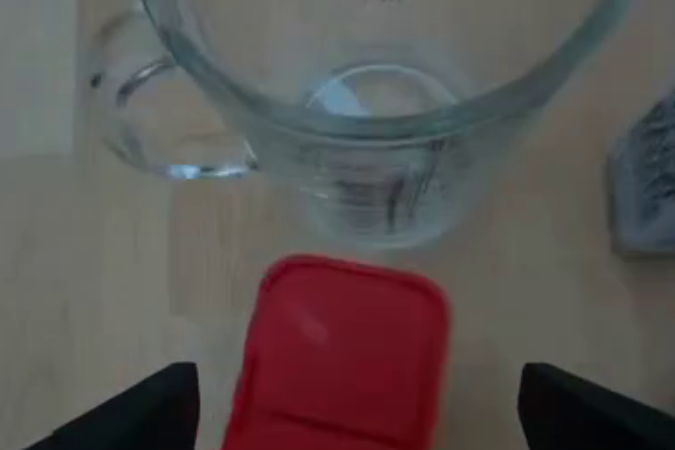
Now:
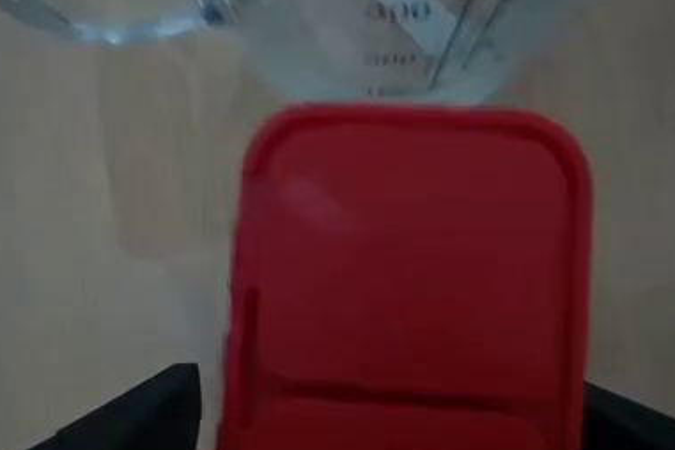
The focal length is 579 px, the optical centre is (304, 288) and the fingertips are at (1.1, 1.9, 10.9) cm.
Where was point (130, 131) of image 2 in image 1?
[188, 239]
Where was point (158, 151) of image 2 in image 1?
[206, 254]
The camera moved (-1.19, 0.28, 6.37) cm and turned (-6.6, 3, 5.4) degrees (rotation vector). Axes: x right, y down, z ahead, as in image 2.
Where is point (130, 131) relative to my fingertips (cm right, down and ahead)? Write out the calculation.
In image 1: (188, 239)
Lens distortion: small
Corrected for the turn = (188, 239) rotated by (6.6, -3, -5.4) degrees = (147, 183)
Shift in y = 183 − 131 = 52 px
Pixels from centre = 183 − 288 = -105 px
Depth = (focal length × move down − pixels from centre × move ahead) / shift = (579 × 0.28 − (-105) × 6.37) / 52 = (162.12 − (-668.85)) / 52 = 830.97 / 52 = 16.0 cm
Right of the camera = (x − centre x) × depth / focal length = (130 − 304) × 16.0 / 579 = -4.8 cm
Down from the camera = (y − centre y) × depth / focal length = (131 − 288) × 16.0 / 579 = -4.3 cm
From the fingertips = (right, down, depth) − fingertips = (-4.8, -4.3, 16.0) − (1.1, 1.9, 10.9) = (-5.9, -6.2, 5.1) cm
Between the fingers? no
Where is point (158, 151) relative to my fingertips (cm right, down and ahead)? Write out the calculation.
In image 1: (206, 254)
Lens distortion: small
Corrected for the turn = (206, 254) rotated by (6.6, -3, -5.4) degrees = (167, 197)
Shift in y = 197 − 151 = 46 px
Pixels from centre = 197 − 288 = -91 px
Depth = (focal length × move down − pixels from centre × move ahead) / shift = (579 × 0.28 − (-91) × 6.37) / 46 = (162.12 − (-579.67)) / 46 = 741.79 / 46 = 16.1 cm
Right of the camera = (x − centre x) × depth / focal length = (158 − 304) × 16.1 / 579 = -4.1 cm
Down from the camera = (y − centre y) × depth / focal length = (151 − 288) × 16.1 / 579 = -3.8 cm
From the fingertips = (right, down, depth) − fingertips = (-4.1, -3.8, 16.1) − (1.1, 1.9, 10.9) = (-5.2, -5.7, 5.2) cm
Between the fingers? no
